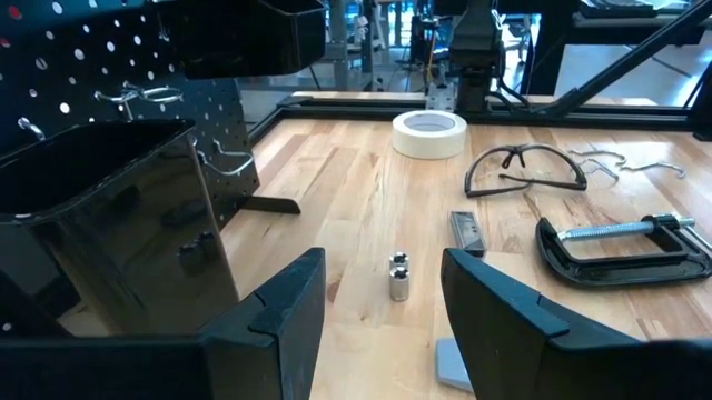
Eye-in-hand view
How far must you still advance to be level with the peg board near [80, 45]? No need to be exact. Answer: roughly 15 centimetres
The peg board near [80, 45] is to the right of the end effector, true? Yes or no? Answer: no
